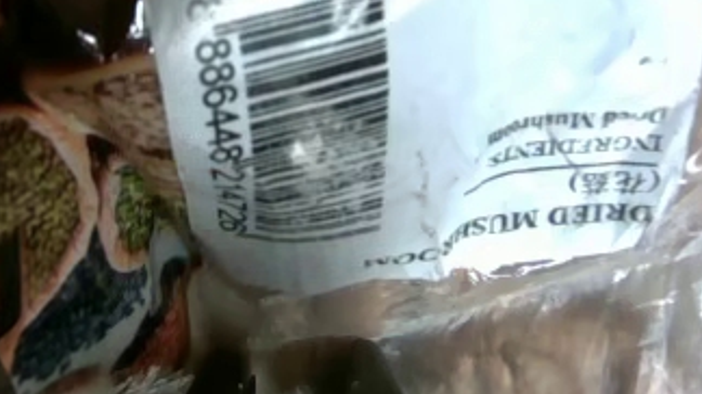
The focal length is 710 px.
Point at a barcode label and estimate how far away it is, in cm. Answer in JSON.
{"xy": [313, 46], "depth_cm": 7.0}
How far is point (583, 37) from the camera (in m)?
0.074
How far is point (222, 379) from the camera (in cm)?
8.1
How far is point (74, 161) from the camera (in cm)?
7.3
